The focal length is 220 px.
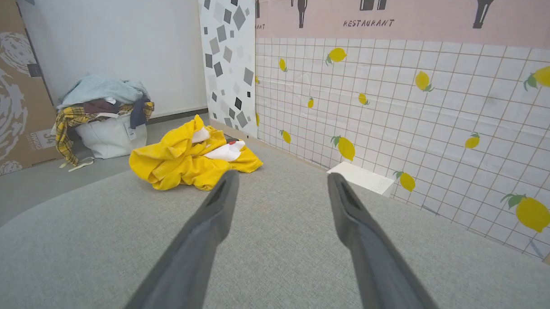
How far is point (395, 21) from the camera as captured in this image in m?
0.687

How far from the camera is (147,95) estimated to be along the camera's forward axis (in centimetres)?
136.9

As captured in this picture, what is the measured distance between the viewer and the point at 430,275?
23.4cm

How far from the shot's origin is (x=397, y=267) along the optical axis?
61 millimetres

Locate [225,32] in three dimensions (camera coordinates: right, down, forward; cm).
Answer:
(-27.6, -68.5, 124.9)

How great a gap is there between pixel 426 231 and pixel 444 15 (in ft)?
2.071

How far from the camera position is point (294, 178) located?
416 mm

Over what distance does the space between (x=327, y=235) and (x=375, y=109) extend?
66.1cm

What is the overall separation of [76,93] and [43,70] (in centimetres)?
37.1

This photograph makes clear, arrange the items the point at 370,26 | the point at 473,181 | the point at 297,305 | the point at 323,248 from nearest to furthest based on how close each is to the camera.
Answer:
the point at 297,305 < the point at 323,248 < the point at 473,181 < the point at 370,26

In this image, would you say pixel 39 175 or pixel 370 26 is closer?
pixel 370 26

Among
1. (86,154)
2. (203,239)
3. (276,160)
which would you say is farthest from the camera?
(86,154)

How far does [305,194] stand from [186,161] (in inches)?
8.03

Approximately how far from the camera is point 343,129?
0.927 meters

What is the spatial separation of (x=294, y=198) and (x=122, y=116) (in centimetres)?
127.8

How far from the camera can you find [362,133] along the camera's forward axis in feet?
2.867

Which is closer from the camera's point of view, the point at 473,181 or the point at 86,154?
the point at 473,181

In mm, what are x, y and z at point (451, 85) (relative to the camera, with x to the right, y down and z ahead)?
(513, -199, 637)

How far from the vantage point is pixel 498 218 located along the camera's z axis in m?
0.641

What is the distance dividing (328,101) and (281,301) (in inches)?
33.19

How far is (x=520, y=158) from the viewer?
0.572 metres

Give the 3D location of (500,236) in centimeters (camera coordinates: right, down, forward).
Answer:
(68.5, 25.0, 64.7)

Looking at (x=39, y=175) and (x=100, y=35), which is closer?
(x=39, y=175)
